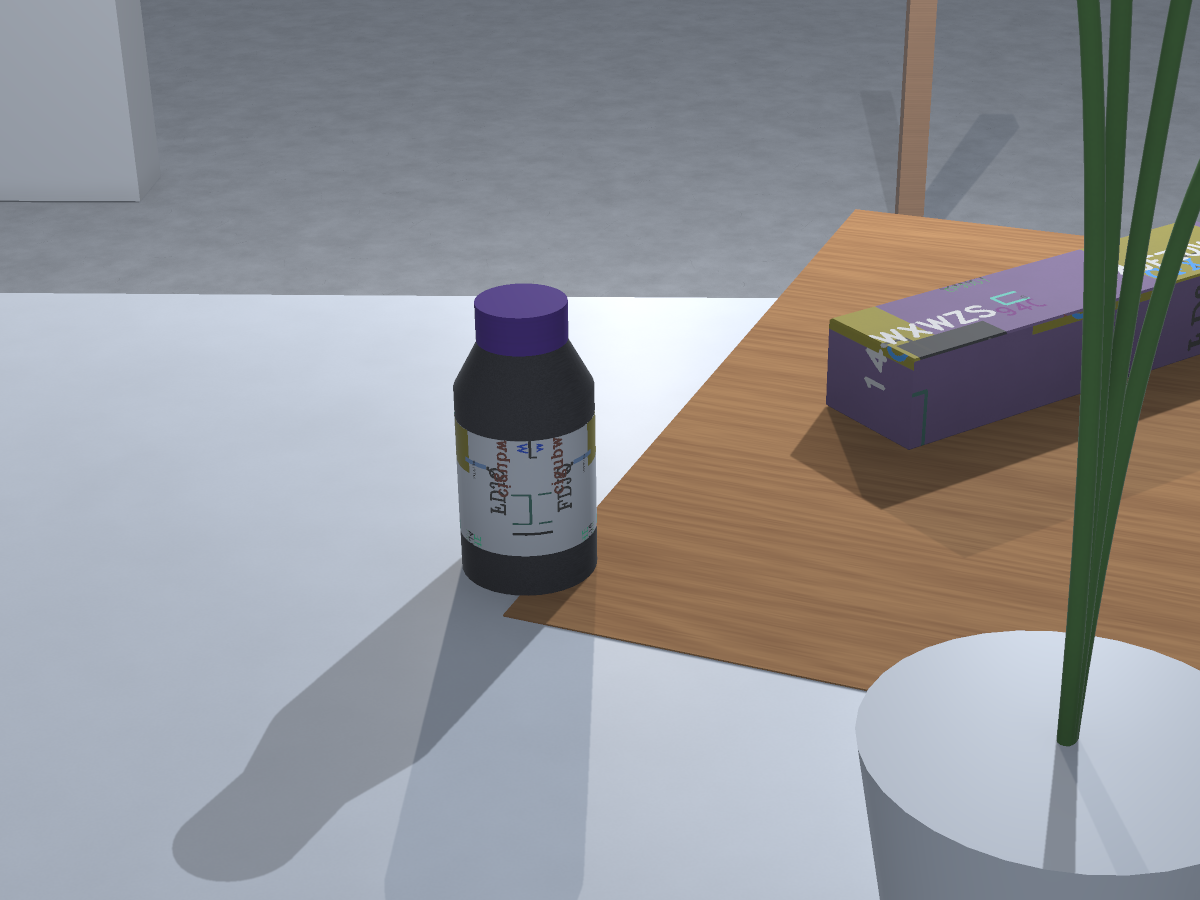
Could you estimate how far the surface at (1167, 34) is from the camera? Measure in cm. 36.5
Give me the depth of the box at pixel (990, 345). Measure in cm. 73.3
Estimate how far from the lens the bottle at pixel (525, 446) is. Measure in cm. 61.3
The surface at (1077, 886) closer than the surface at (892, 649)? Yes
